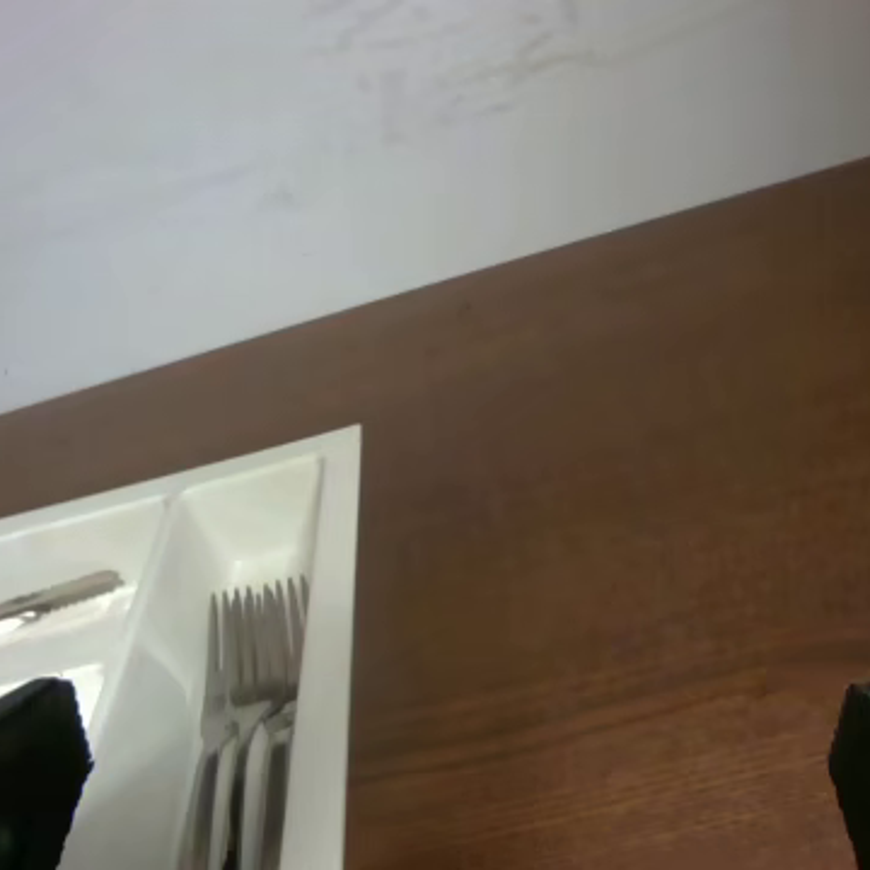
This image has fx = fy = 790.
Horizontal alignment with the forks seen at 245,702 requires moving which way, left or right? Left.
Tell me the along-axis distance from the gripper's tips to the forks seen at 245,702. About 17.0 cm.
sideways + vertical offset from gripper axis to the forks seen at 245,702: Left 8.4 cm / down 15.9 cm.
